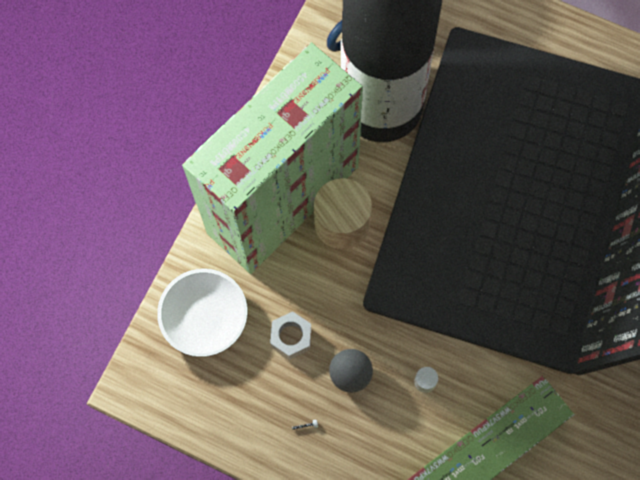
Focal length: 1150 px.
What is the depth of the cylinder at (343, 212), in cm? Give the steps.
Physical size ~ 7.2 cm
Edges: (343, 179), (343, 248)
Size in the image = 248 - 179 = 69 px
Distance = focal length * physical size / size in the image = 1150 * 7.2 / 69 = 120.0 cm
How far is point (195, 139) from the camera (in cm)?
188.0
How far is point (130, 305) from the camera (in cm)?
180.0
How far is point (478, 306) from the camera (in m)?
1.152
